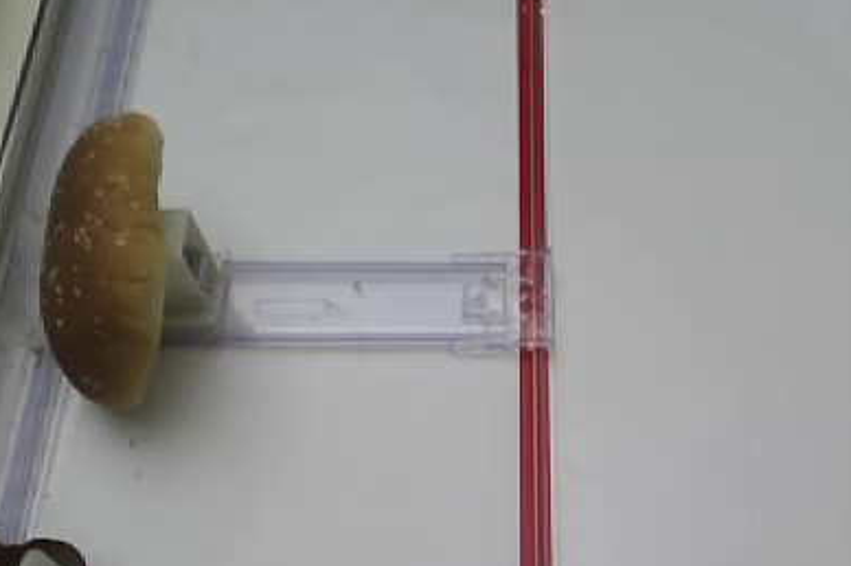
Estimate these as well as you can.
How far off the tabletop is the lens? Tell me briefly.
The camera is at 32.8 cm.
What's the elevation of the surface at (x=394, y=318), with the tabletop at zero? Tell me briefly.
Its height is 0.0 cm.
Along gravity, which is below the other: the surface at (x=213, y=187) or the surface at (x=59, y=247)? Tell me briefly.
It's the surface at (x=213, y=187).
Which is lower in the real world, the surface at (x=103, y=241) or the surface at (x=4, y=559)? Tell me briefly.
It's the surface at (x=4, y=559).
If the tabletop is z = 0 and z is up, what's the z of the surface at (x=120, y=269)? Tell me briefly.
It's 6.9 cm up.
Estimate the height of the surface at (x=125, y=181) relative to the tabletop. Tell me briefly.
Its height is 7.6 cm.
